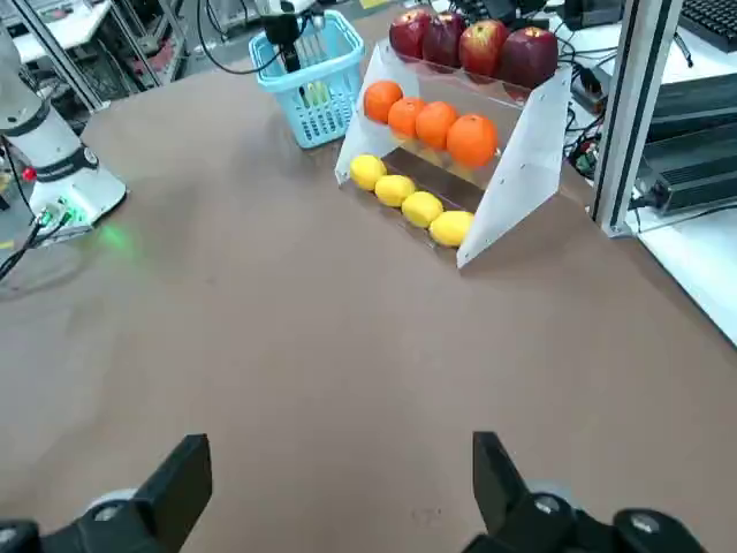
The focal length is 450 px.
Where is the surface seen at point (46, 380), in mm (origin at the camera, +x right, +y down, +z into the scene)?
(-532, 168, 727)

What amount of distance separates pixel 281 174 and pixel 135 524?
0.940 m

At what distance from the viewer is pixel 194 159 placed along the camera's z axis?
1.120 meters

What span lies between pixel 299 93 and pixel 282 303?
461 millimetres

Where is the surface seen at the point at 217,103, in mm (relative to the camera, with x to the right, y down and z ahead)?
(-458, -525, 1328)

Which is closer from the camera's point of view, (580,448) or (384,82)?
(580,448)

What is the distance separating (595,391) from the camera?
1.698 feet

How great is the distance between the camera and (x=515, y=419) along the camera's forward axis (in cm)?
51.7

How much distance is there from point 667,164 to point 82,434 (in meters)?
0.965

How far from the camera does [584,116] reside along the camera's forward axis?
2.892 ft

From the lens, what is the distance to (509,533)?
8.7 cm

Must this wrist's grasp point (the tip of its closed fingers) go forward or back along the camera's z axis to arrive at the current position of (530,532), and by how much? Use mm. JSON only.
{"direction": "back", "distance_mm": 68}

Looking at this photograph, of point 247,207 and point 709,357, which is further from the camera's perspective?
point 247,207

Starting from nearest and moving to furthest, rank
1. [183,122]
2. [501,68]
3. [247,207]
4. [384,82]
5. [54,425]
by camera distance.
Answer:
[501,68], [54,425], [384,82], [247,207], [183,122]

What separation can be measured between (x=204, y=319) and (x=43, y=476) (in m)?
0.298

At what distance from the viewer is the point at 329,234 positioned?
813 millimetres

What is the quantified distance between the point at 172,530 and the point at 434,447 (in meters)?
0.442

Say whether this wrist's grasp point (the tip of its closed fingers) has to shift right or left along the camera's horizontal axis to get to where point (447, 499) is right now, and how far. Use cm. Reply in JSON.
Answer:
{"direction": "right", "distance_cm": 9.2}

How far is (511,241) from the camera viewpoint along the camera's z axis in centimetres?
70.2

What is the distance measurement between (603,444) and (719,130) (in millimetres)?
563

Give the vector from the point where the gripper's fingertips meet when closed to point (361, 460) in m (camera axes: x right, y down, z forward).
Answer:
(-0.002, 0.160, 0.370)

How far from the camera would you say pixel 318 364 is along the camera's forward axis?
63.0 centimetres

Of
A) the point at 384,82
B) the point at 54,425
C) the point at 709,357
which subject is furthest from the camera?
the point at 384,82

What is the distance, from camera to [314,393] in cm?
60.0

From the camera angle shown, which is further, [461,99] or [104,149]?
[104,149]

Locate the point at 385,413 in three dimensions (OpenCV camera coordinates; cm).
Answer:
(1.9, 16.9, 55.9)

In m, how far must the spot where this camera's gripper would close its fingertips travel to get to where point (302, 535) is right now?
0.405
